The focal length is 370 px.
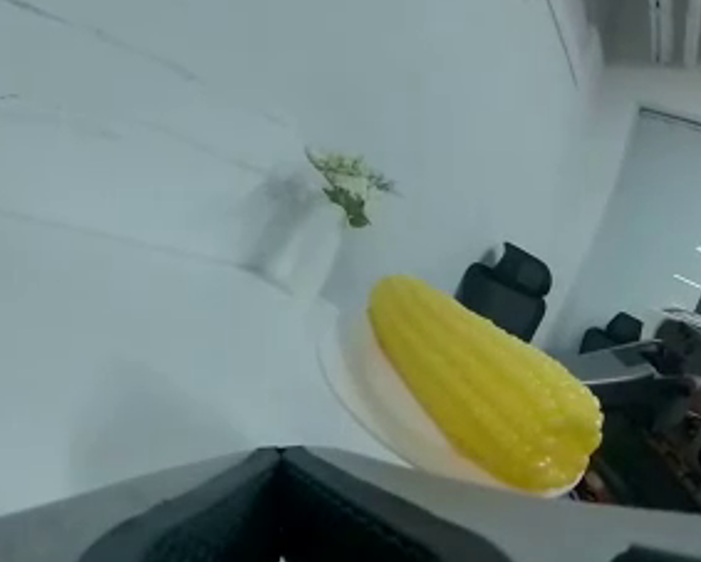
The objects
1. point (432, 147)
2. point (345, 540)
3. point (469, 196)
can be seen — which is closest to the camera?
point (345, 540)

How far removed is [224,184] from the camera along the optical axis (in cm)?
69.8

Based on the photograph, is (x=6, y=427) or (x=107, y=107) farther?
(x=107, y=107)

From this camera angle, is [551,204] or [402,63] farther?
[551,204]

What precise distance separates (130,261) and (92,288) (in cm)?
14.2

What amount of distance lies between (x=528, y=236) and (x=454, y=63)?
4.442 feet

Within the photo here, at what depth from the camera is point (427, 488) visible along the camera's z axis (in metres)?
0.086

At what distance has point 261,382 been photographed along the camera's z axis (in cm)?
38.8

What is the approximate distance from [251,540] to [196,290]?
506mm

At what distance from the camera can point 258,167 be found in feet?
2.431

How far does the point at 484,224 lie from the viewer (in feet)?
5.338

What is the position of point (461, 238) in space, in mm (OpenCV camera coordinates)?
(456, -169, 1532)

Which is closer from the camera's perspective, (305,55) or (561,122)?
(305,55)

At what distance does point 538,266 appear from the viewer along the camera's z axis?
1817mm

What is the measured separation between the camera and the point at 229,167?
690 millimetres

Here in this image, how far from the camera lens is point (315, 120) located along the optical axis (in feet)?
2.613

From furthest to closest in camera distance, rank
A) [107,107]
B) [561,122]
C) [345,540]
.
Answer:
[561,122]
[107,107]
[345,540]

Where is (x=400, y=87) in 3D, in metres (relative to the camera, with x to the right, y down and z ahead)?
(0.146, -0.513, 0.946)

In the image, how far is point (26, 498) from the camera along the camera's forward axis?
135 millimetres

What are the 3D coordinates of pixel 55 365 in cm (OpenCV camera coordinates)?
(-23.3, 7.2, 23.9)

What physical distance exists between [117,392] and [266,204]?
59.8 centimetres

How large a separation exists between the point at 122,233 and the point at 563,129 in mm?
2318

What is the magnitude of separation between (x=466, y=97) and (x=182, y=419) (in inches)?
50.47
